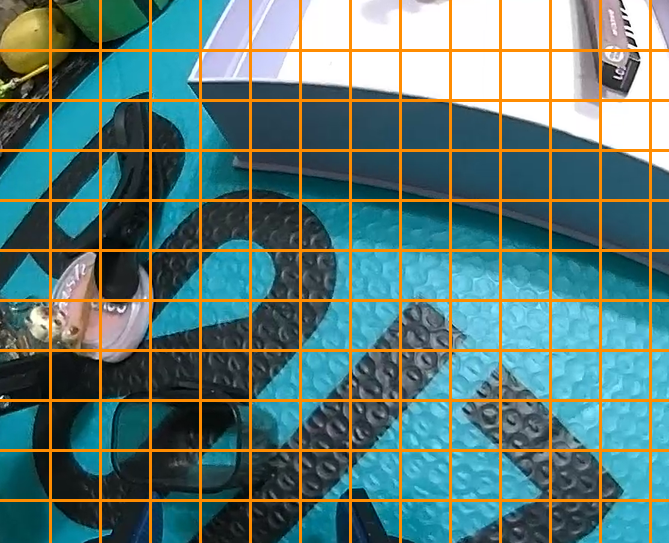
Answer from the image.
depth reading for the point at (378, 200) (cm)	18.9
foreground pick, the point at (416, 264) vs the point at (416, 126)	point at (416, 126)
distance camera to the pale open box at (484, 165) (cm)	15.7
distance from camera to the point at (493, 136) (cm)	14.1
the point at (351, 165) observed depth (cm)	18.4
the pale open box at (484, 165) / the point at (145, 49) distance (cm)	22.7
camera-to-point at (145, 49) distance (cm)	26.1
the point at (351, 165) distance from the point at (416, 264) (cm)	4.7
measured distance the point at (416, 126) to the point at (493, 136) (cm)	2.6
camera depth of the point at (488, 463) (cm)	14.6
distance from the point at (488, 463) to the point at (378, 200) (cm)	11.0
